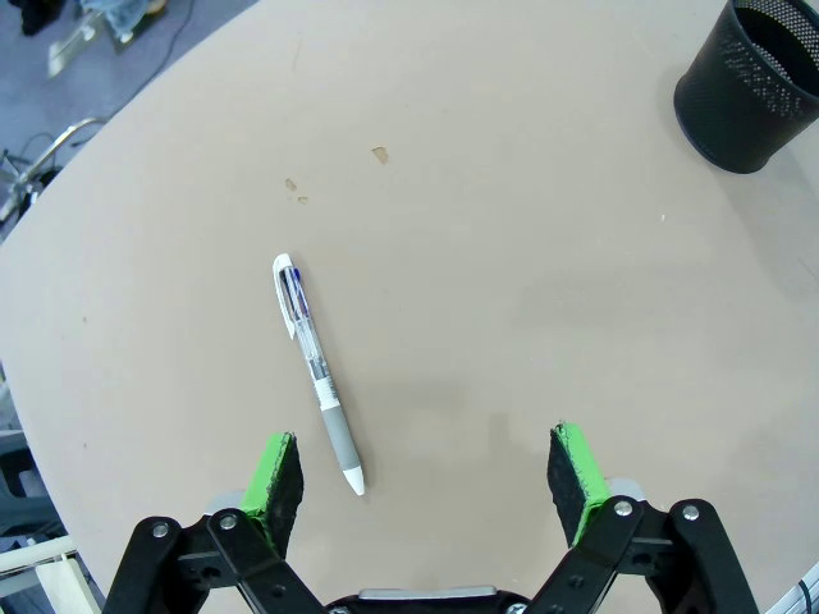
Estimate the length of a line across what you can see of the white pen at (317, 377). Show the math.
Actual size ≈ 13.8 cm
Edges: (279, 256), (354, 491)
Size in pixels = √((354 - 279)² + (491 - 256)²) = 247 px
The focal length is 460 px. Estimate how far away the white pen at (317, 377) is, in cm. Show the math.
Depth = focal length × actual size / size in pixels = 460 × 13.8 / 247 = 25.7 cm
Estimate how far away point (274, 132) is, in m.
0.28
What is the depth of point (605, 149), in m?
0.24
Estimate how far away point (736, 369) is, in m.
0.22
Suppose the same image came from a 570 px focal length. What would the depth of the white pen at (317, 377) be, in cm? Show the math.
Depth = focal length × actual size / size in pixels = 570 × 13.8 / 247 = 31.8 cm
